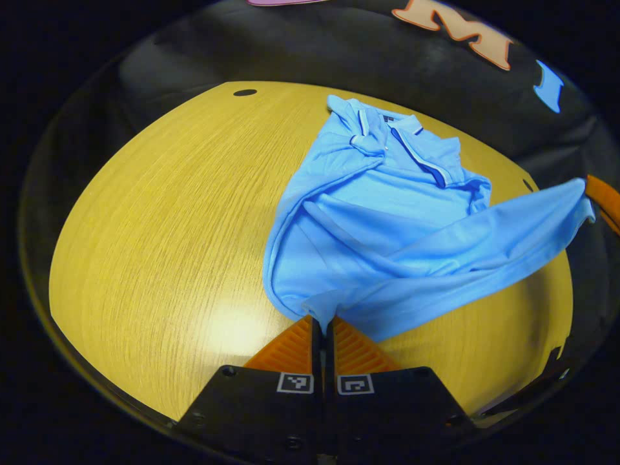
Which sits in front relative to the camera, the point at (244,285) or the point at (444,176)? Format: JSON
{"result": "point at (244,285)"}
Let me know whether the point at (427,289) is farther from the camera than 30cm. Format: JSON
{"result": false}
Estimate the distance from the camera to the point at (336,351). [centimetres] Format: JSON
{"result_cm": 9.2}
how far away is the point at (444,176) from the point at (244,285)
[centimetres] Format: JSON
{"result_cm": 26.1}
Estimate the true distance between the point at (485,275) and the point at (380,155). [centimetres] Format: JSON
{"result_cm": 19.5}
